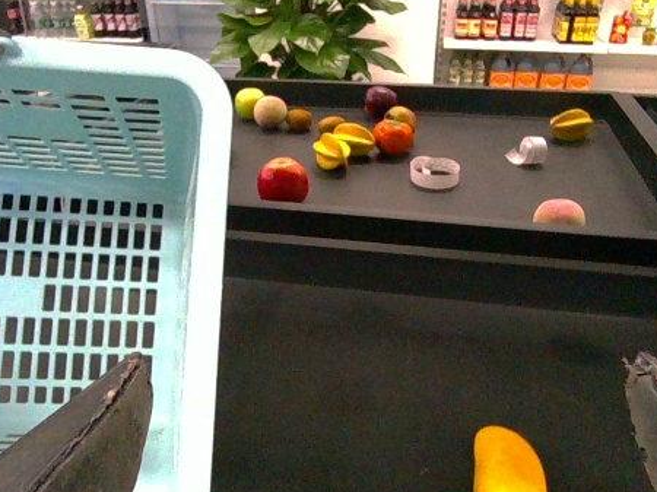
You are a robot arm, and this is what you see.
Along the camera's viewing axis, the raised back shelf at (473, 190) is 1.119 m out.
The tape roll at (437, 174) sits 1.147 m from the camera.
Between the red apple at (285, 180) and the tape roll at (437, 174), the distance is 0.311 m.
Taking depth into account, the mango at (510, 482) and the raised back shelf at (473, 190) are 0.690 m apart.
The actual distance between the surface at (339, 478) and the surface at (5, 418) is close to 0.309 m.
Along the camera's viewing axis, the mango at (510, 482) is 0.519 m out.
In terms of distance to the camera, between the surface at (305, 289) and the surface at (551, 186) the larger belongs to the surface at (551, 186).
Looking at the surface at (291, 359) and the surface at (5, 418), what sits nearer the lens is the surface at (5, 418).
